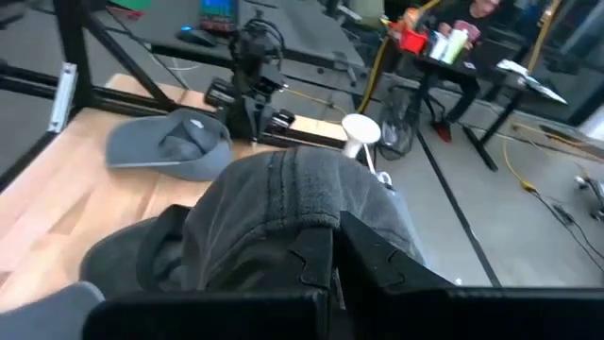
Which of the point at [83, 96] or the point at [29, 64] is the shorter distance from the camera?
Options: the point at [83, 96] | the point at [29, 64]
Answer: the point at [83, 96]
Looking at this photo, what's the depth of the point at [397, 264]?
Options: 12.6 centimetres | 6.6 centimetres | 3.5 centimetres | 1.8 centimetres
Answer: 6.6 centimetres
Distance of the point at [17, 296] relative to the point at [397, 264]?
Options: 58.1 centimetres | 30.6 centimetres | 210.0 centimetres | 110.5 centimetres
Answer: 58.1 centimetres
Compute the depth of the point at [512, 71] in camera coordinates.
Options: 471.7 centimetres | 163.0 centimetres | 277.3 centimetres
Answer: 277.3 centimetres
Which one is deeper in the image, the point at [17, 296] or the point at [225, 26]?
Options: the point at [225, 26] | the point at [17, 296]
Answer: the point at [225, 26]
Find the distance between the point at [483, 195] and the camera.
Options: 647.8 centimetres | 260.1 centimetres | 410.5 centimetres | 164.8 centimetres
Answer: 260.1 centimetres
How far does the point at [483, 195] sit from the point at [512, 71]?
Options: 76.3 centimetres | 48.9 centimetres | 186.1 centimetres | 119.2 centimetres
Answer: 119.2 centimetres
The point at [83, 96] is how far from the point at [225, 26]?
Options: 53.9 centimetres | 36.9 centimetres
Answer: 53.9 centimetres
